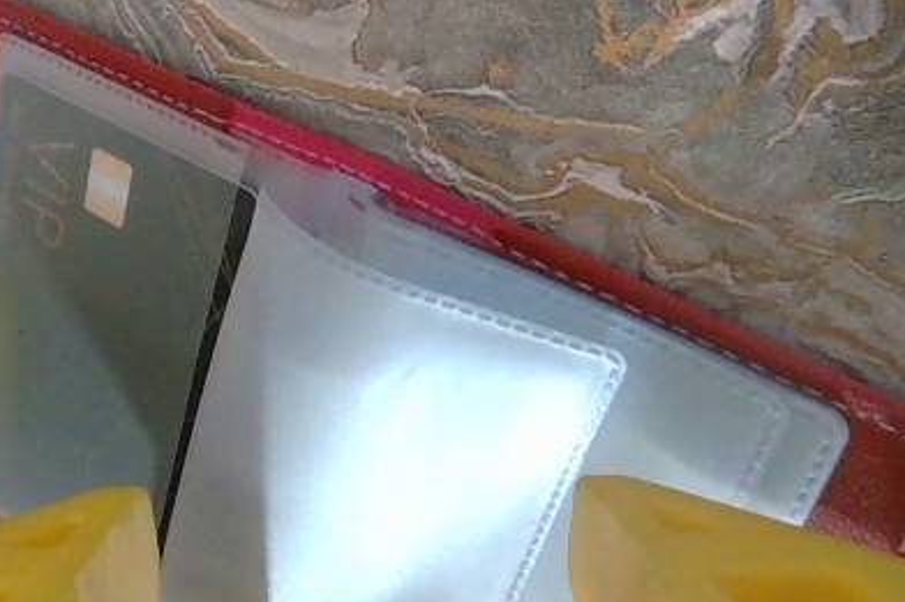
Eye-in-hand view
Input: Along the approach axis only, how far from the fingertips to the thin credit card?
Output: ~5.9 cm
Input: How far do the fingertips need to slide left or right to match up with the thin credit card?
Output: left 4.0 cm
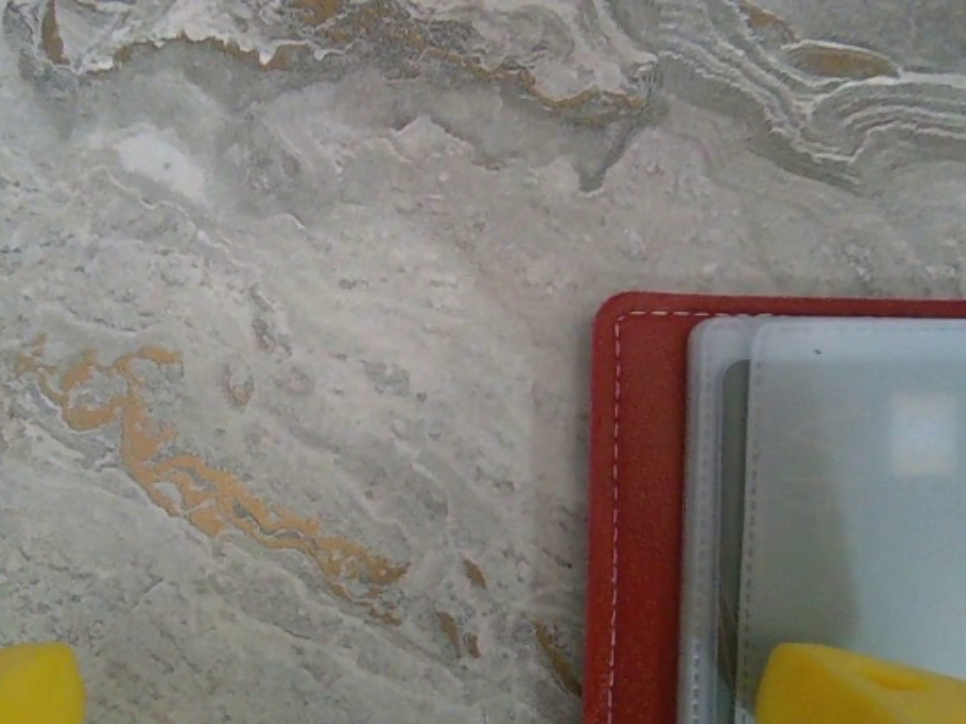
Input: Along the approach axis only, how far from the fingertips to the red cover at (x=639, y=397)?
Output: ~2.7 cm
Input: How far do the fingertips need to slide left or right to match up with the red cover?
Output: right 3.3 cm
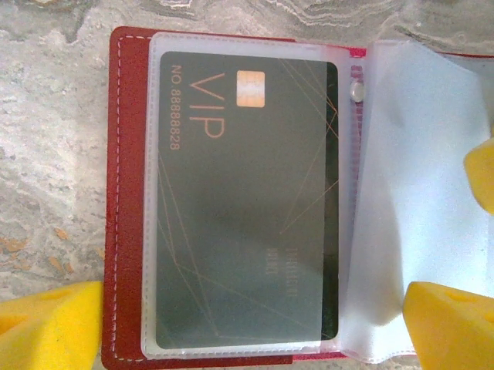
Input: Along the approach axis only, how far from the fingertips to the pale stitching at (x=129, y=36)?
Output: ~3.2 cm
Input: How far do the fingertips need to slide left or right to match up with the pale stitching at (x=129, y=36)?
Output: left 3.8 cm
